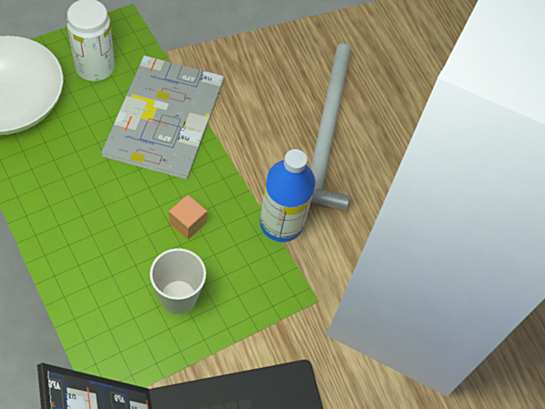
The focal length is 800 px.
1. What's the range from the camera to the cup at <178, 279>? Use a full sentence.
The depth of the cup at <178, 279> is 117.2 cm.
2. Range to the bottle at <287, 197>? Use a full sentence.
The bottle at <287, 197> appears at a camera distance of 111.7 cm.
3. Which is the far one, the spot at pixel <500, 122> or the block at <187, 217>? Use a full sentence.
Of the spot at pixel <500, 122> and the block at <187, 217>, the one with the larger depth is the block at <187, 217>.
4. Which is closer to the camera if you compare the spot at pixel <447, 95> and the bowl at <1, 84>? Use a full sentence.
Of the spot at pixel <447, 95> and the bowl at <1, 84>, nearest the camera position is the spot at pixel <447, 95>.
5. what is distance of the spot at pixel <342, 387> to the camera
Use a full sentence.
From the look of it, the spot at pixel <342, 387> is 112.6 cm from the camera.
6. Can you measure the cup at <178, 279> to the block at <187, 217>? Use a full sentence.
From the cup at <178, 279> to the block at <187, 217> it is 9.4 cm.
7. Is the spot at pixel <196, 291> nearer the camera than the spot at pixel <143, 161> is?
yes
